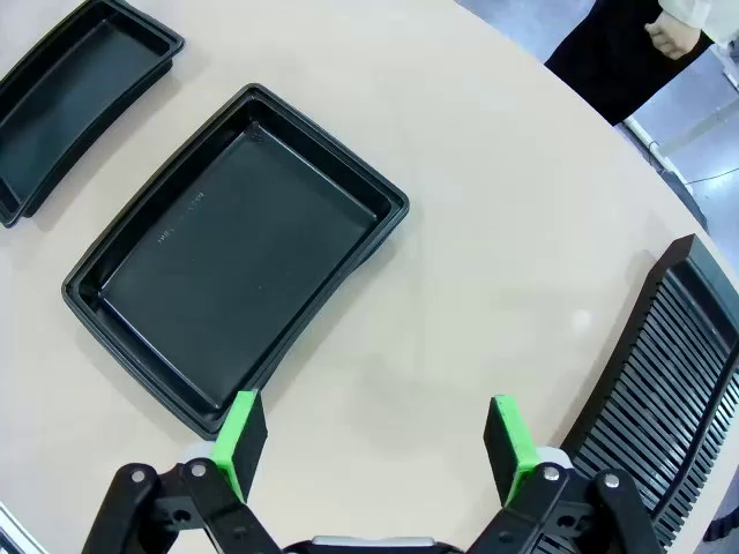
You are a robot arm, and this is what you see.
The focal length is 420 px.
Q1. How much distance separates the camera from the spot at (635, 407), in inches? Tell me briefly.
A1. Approximately 10.4 inches.

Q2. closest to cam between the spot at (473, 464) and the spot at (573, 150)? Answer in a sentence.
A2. It's the spot at (473, 464).

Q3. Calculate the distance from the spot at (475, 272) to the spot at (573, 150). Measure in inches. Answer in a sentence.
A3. The distance is about 6.0 inches.

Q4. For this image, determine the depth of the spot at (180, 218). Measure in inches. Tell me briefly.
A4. 10.1 inches from the camera.

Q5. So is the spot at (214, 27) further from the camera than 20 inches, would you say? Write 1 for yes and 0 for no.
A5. 0

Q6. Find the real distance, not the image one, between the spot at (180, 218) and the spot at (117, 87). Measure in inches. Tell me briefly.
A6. Roughly 5.5 inches.

